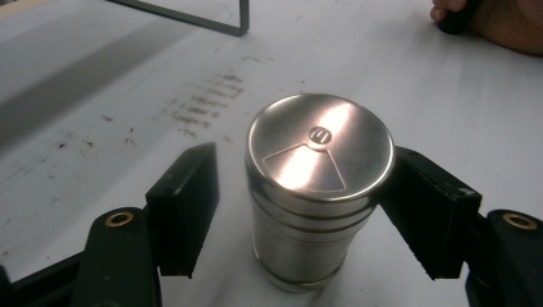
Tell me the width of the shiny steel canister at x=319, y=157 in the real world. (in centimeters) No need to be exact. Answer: About 3 cm, judging by the image.
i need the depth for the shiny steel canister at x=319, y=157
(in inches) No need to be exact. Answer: The depth is 3 in.
